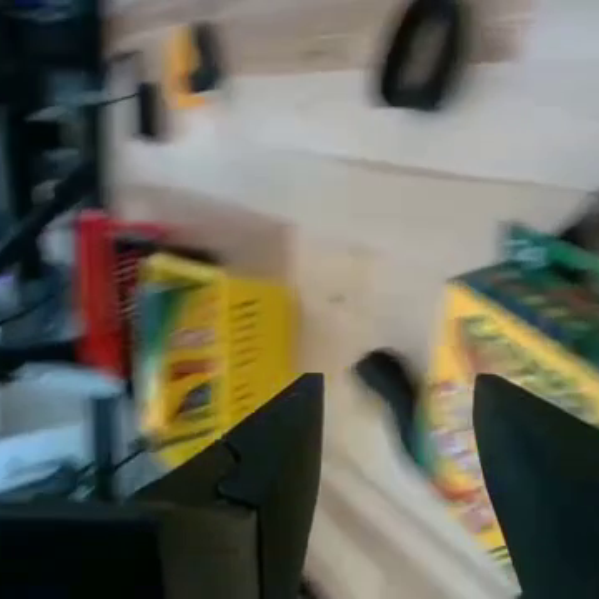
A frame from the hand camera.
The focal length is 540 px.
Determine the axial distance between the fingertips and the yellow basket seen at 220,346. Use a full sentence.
Along the gripper's pointing direction, the yellow basket lies ahead of the fingertips by 18.1 cm.
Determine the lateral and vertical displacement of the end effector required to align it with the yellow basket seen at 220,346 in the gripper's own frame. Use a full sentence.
The alignment correction needed for the yellow basket seen at 220,346 in the gripper's own frame is 8.2 cm left and 7.5 cm down.
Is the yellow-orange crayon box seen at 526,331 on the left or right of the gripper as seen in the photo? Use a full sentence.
In the photo, the yellow-orange crayon box seen at 526,331 is found to the right of the gripper.
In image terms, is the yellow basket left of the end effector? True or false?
True
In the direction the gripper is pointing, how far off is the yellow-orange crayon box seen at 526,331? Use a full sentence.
Looking down the gripper's axis, the fingertips are behind the yellow-orange crayon box seen at 526,331 by 5.4 cm.
